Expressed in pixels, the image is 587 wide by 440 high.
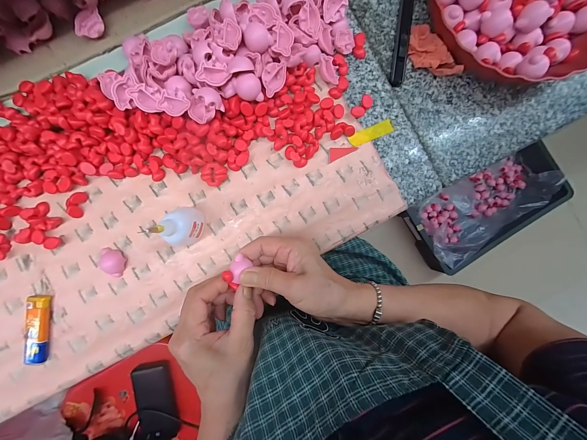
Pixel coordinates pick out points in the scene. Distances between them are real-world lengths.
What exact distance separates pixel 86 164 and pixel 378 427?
384 mm

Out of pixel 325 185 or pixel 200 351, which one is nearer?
pixel 200 351

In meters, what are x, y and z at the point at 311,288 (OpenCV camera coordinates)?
(0.017, 0.064, 0.237)

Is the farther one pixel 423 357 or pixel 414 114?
pixel 414 114

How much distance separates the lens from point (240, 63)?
27.4 cm

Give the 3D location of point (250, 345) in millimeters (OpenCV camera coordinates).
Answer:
(-42, 123, 246)

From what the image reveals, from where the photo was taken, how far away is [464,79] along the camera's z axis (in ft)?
1.136

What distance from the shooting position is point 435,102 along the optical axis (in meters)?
0.344

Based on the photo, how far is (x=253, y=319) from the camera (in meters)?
0.251

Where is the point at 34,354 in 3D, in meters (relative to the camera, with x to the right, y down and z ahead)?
(-0.309, 0.161, 0.299)

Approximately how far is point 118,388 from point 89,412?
6.3 cm

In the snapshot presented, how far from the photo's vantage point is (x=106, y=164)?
0.305m

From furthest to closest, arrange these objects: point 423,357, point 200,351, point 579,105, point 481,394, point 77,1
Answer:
point 579,105 → point 77,1 → point 200,351 → point 423,357 → point 481,394

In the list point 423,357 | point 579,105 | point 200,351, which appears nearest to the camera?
point 423,357

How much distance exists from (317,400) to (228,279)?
0.439 ft

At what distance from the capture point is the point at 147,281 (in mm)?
312

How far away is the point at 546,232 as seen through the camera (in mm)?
1034

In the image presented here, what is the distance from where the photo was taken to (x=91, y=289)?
0.308 metres

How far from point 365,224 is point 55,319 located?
399mm

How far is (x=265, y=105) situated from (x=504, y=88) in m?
0.333

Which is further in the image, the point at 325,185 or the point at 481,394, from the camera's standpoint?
the point at 325,185

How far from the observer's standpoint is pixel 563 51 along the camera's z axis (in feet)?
1.062

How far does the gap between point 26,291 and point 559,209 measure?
5.204ft
